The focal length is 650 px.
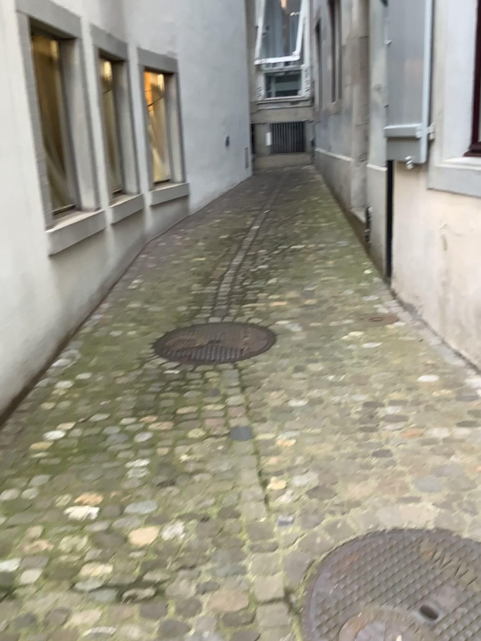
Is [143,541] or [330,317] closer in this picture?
[143,541]

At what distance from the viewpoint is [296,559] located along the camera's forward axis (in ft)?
6.96

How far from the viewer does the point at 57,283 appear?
12.8 feet

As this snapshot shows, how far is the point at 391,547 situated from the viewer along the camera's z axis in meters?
2.14

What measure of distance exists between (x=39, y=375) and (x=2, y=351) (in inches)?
18.9

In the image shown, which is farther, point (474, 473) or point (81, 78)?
point (81, 78)

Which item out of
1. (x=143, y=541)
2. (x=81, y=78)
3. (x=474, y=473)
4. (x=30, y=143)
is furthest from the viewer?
(x=81, y=78)

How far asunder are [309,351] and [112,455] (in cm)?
136

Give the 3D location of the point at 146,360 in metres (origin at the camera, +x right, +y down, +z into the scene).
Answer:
(-0.54, 0.23, 3.72)

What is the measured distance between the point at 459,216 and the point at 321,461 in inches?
61.3

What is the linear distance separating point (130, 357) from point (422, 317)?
1.78 meters

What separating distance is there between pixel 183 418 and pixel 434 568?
1.38 metres

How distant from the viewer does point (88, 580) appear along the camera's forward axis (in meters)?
2.09

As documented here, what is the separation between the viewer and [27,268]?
11.2 feet

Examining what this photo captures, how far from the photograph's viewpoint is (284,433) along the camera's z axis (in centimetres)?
285

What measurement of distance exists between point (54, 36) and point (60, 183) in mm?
901

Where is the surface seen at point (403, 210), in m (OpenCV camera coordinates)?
(1.05, -0.71, 4.23)

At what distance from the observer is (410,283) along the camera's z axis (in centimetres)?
422

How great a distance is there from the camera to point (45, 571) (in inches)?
84.3

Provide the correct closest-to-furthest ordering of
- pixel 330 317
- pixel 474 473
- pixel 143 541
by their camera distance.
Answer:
pixel 143 541 < pixel 474 473 < pixel 330 317

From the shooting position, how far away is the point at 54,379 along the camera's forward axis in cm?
355

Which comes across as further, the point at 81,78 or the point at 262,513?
the point at 81,78

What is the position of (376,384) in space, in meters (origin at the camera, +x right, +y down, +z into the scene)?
(0.67, 0.32, 3.23)
